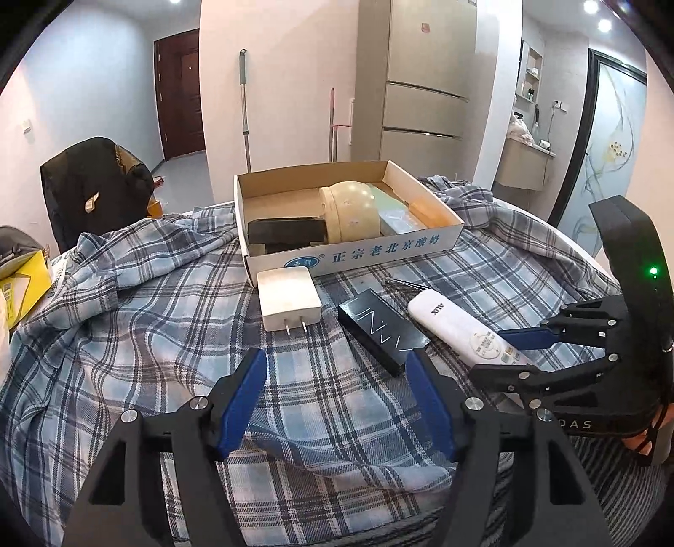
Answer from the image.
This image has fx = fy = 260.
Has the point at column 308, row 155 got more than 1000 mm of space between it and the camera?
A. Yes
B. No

A.

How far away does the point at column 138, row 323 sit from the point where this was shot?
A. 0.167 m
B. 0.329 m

A.

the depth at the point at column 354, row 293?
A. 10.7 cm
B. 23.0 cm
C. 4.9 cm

B.

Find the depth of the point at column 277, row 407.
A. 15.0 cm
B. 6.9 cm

A.

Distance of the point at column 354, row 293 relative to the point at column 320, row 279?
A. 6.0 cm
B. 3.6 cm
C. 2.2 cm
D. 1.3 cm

B.

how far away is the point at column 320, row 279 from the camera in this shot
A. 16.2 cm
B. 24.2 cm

B.

